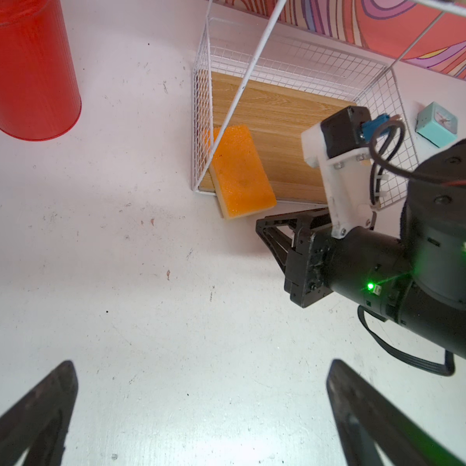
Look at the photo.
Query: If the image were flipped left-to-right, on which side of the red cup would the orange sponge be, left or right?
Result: left
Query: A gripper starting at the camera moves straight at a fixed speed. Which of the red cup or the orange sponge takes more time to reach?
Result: the orange sponge
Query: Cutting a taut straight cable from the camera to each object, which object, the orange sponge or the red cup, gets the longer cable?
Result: the orange sponge
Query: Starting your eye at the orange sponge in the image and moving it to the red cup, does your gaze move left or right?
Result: left
